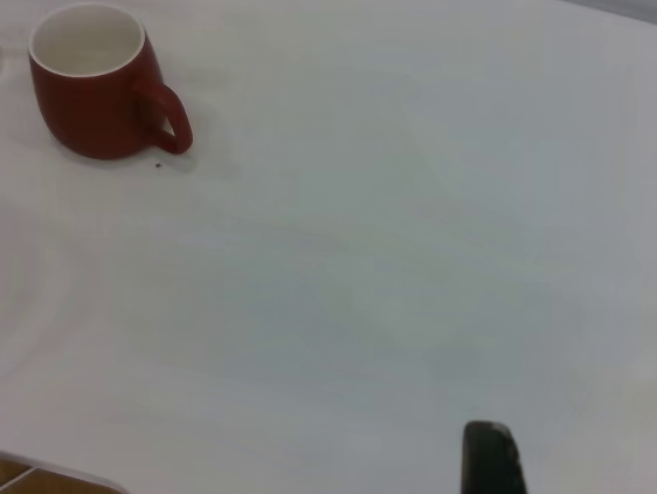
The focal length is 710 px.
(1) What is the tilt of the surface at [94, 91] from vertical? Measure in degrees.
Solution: 9
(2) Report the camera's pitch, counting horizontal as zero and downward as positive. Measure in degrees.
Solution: 57
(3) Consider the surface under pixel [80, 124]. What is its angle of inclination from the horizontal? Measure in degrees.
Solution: 88
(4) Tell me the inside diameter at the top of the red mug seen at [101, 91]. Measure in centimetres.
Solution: 7.8
